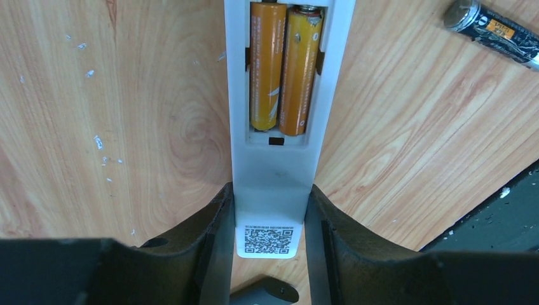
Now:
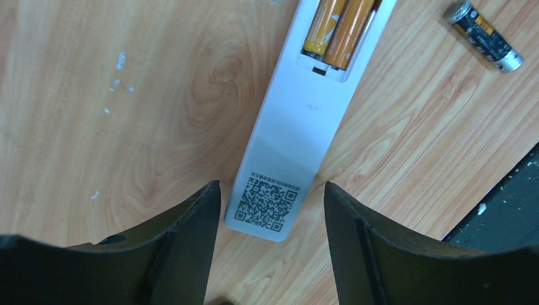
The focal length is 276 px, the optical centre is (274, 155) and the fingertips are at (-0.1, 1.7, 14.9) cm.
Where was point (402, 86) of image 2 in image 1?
[397, 104]
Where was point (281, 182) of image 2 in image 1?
[274, 226]
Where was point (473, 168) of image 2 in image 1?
[494, 161]
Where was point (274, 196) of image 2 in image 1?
[273, 235]
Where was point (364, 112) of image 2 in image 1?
[355, 136]
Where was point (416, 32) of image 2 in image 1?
[406, 45]
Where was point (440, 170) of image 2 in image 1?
[453, 169]
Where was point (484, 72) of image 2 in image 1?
[506, 68]
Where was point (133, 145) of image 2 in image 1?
[144, 198]
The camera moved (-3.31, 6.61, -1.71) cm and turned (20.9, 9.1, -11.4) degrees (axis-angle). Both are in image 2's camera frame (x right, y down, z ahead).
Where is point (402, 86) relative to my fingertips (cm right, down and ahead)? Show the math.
Same point in image 1: (397, 104)
Lens distortion: small
Without the rotation = (397, 104) rotated by (-20.9, -9.1, 11.4) degrees = (346, 226)
Disparity in y = 226 - 86 = 140 px
Pixels from centre = 226 - 155 = 71 px
Depth = (focal length * move down - pixels from centre * move ahead) / disparity = (276 * 6.61 - 71 * (-1.71)) / 140 = (1824.36 - (-121.41)) / 140 = 1945.77 / 140 = 13.9 cm
Right of the camera = (x - centre x) * depth / focal length = (402 - 274) * 13.9 / 276 = 6.4 cm
Down from the camera = (y - centre y) * depth / focal length = (86 - 155) * 13.9 / 276 = -3.5 cm
From the fingertips = (right, down, depth) - fingertips = (6.4, -3.5, 13.9) - (-0.1, 1.7, 14.9) = (6.5, -5.2, -1.0) cm
Between the fingers? no
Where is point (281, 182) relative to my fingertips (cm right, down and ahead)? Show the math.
Same point in image 1: (274, 226)
Lens distortion: small
Without the rotation = (274, 226) rotated by (-20.9, -9.1, 11.4) degrees = (197, 346)
Disparity in y = 346 - 182 = 164 px
Pixels from centre = 346 - 155 = 191 px
Depth = (focal length * move down - pixels from centre * move ahead) / disparity = (276 * 6.61 - 191 * (-1.71)) / 164 = (1824.36 - (-326.61)) / 164 = 2150.97 / 164 = 13.1 cm
Right of the camera = (x - centre x) * depth / focal length = (281 - 274) * 13.1 / 276 = 0.3 cm
Down from the camera = (y - centre y) * depth / focal length = (182 - 155) * 13.1 / 276 = 1.3 cm
From the fingertips = (right, down, depth) - fingertips = (0.3, 1.3, 13.1) - (-0.1, 1.7, 14.9) = (0.4, -0.4, -1.8) cm
Between the fingers? maybe
